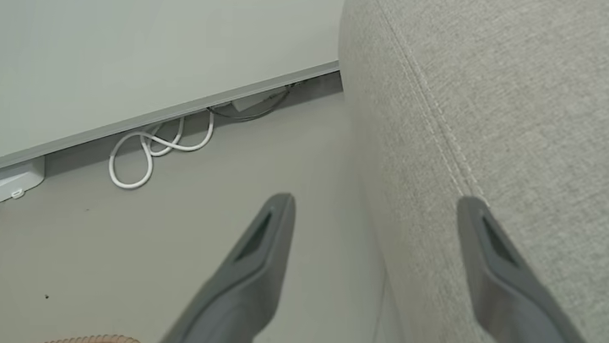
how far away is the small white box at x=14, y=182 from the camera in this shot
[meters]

Roughly 0.832 m

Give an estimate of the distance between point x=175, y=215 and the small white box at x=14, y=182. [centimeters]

Roughly 35.2 cm

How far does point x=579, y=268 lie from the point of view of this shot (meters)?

Roughly 0.119 m

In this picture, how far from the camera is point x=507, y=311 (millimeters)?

Roughly 68 mm

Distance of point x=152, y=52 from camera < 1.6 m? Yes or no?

Yes

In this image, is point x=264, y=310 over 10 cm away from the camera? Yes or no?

No

